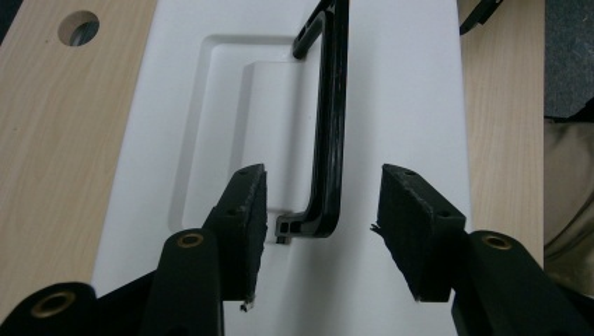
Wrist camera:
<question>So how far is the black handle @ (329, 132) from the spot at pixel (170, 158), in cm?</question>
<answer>8.8</answer>
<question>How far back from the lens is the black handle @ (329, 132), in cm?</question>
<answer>11.1</answer>
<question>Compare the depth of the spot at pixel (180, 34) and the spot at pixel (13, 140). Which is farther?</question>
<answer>spot at pixel (13, 140)</answer>
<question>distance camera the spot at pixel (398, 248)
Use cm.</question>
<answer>8.6</answer>
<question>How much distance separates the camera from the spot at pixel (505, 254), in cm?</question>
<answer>6.3</answer>
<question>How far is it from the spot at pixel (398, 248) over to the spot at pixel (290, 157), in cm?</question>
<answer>7.7</answer>
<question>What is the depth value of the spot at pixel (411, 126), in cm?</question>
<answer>15.1</answer>
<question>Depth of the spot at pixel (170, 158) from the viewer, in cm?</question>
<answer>15.4</answer>
